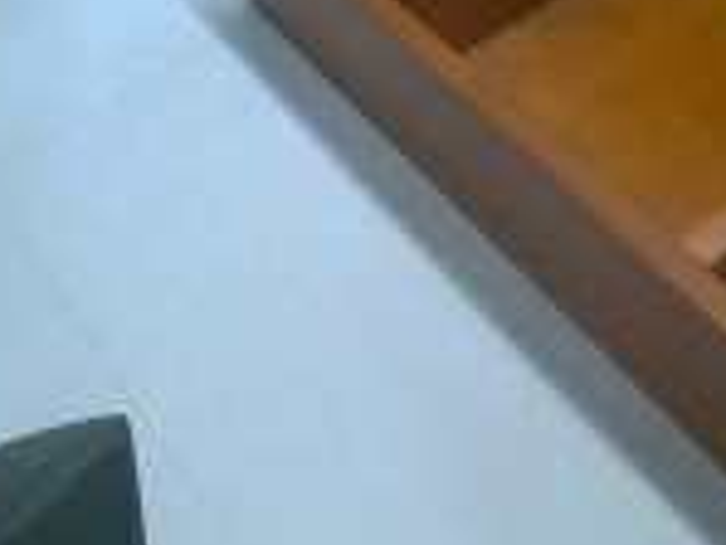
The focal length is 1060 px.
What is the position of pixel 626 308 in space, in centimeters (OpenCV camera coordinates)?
(5.2, 0.7, 20.6)

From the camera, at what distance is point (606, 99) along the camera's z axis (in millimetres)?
278

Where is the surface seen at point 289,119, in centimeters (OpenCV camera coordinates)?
(-1.8, -4.1, 30.6)

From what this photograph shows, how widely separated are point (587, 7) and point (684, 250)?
0.14 m

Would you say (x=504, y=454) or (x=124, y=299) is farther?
(x=124, y=299)

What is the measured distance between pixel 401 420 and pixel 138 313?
7.6cm

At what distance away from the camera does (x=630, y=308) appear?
0.670ft

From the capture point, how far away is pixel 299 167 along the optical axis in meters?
0.29

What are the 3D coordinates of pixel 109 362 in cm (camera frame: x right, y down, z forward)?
(-5.9, 2.2, 26.8)

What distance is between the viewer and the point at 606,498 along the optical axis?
8.35 inches

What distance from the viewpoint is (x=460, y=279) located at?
0.26 m

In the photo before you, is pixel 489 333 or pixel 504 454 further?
pixel 489 333

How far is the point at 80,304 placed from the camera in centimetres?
28.2

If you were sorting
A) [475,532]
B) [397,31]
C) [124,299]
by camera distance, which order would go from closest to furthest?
[475,532] → [397,31] → [124,299]

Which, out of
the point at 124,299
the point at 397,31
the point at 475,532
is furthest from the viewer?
the point at 124,299

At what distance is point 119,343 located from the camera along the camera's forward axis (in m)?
0.27

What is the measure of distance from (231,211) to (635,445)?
126mm

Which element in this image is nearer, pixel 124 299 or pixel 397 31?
pixel 397 31

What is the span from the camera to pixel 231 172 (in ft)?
0.98

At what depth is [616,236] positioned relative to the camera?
0.19 meters

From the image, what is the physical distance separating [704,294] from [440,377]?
0.08 m

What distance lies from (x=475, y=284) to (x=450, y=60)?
0.178 feet

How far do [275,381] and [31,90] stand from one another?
0.14 meters
